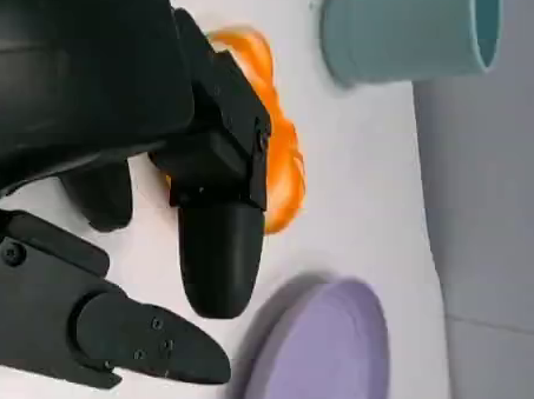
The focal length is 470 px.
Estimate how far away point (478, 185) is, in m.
0.470
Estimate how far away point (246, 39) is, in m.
0.222
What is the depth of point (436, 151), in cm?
48.0
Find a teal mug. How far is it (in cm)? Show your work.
Position in the image: (413, 20)
Edges: (318, 25), (500, 25)
Size in the image = 500 - 318 = 182 px
True size ~ 11.2 cm
Distance from the camera = focal length * true size / size in the image = 470 * 11.2 / 182 = 28.9 cm
